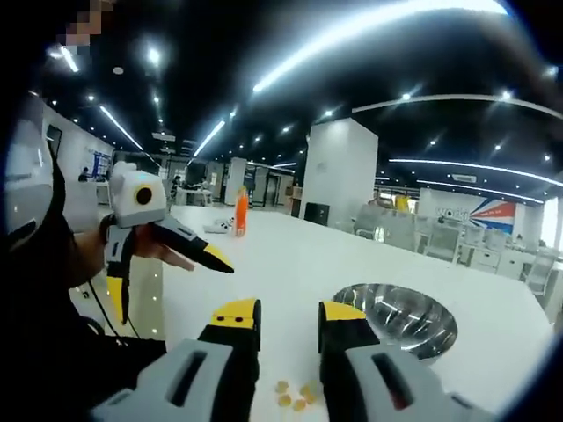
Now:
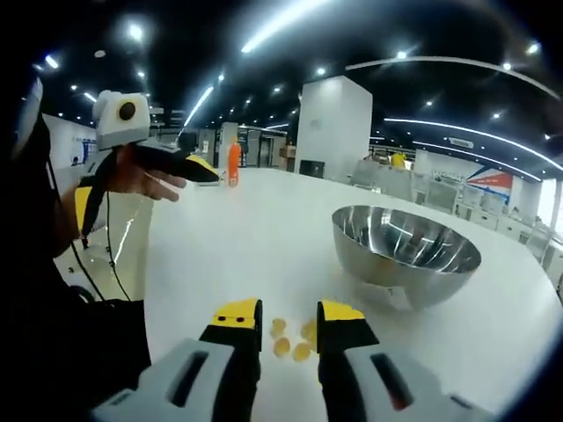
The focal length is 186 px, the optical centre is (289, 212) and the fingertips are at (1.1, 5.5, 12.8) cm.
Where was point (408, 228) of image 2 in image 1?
[398, 305]
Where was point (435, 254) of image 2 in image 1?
[419, 328]
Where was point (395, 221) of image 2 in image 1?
[387, 299]
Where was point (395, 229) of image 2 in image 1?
[387, 306]
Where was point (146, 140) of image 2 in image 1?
[163, 219]
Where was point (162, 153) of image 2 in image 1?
[179, 238]
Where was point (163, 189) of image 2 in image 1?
[179, 259]
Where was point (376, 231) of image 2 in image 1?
[371, 309]
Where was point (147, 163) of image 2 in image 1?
[165, 241]
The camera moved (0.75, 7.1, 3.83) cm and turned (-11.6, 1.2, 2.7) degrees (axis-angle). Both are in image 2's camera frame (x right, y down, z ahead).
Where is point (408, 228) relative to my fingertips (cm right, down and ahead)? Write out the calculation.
In image 1: (398, 305)
Lens distortion: too large to triangulate
Depth: about 24.2 cm
Right of the camera: about 18.2 cm
Down from the camera: about 2.4 cm
From the fingertips = (right, down, depth) - fingertips = (18.2, 2.4, 24.2) - (1.1, 5.5, 12.8) = (17.1, -3.1, 11.4) cm
Between the fingers? no
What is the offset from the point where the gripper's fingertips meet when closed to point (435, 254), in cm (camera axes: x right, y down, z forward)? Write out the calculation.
In image 1: (419, 328)
Lens distortion: too large to triangulate
Depth: about 18.6 cm
Right of the camera: about 19.2 cm
Down from the camera: about 5.6 cm
From the fingertips = (right, down, depth) - fingertips = (19.2, 5.6, 18.6) - (1.1, 5.5, 12.8) = (18.1, 0.1, 5.8) cm
Between the fingers? no
